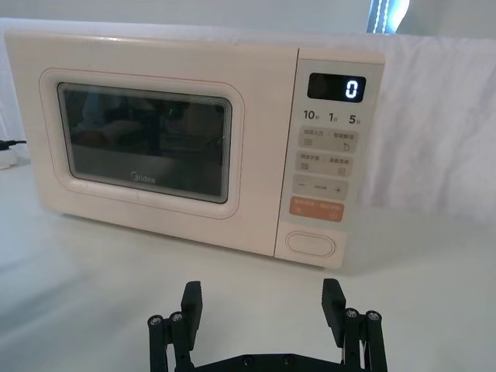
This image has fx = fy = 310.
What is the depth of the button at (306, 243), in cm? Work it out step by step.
Physical size ≈ 5.7 cm
Endpoints: (286, 240), (335, 248)
Size in pixels = sqrt((335 - 286)^2 + (248 - 240)^2) = 50 px
Depth = focal length * physical size / size in pixels = 310 * 5.7 / 50 = 35.3 cm
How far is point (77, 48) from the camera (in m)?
0.340
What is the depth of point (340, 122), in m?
0.302
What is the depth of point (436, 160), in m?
0.597
